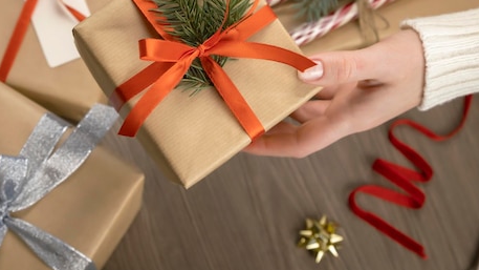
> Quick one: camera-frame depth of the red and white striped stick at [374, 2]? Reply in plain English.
Around 0.559 meters.
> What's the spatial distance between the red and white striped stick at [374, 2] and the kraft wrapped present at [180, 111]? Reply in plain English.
Estimated: 0.231 meters.
